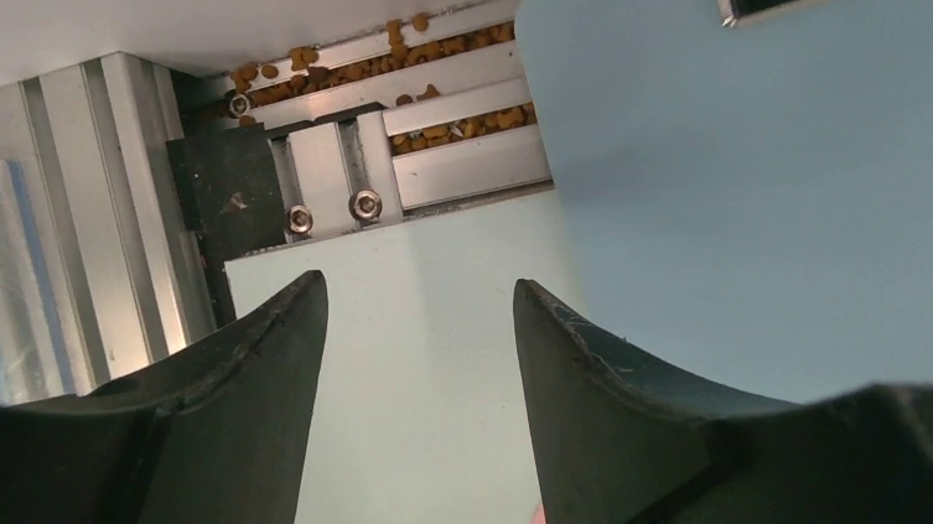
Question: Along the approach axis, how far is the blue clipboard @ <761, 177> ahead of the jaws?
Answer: 3.4 cm.

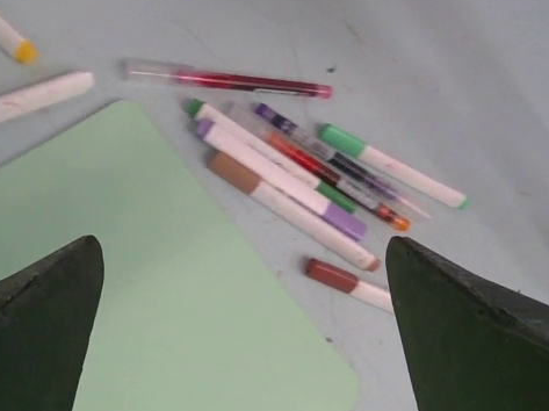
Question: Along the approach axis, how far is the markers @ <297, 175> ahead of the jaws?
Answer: 12.2 cm.

